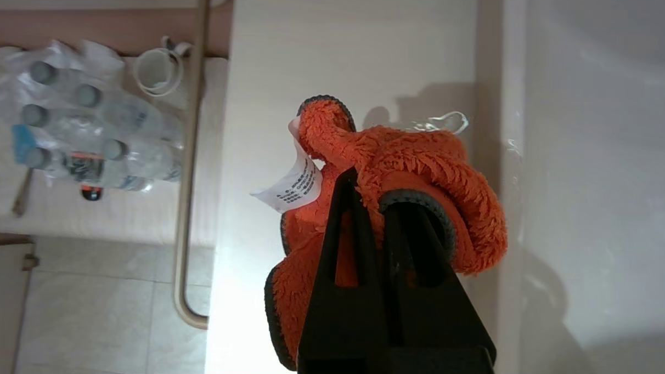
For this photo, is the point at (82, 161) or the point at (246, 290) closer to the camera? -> the point at (246, 290)
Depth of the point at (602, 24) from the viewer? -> 306 millimeters
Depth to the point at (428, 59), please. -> 305 millimeters
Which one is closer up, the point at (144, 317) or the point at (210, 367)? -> the point at (210, 367)
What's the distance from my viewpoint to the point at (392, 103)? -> 305 millimeters
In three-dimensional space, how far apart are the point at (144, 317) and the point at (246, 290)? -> 1043 millimeters
